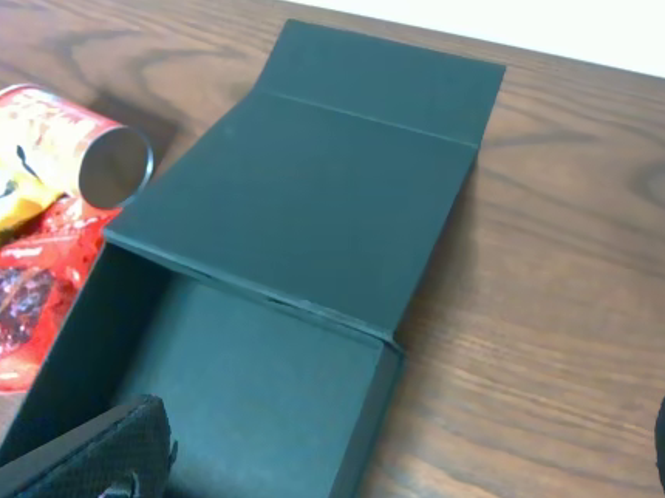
you're the gripper. is the container at (x=249, y=382) less than 50 centimeters from your fingertips? True or false? True.
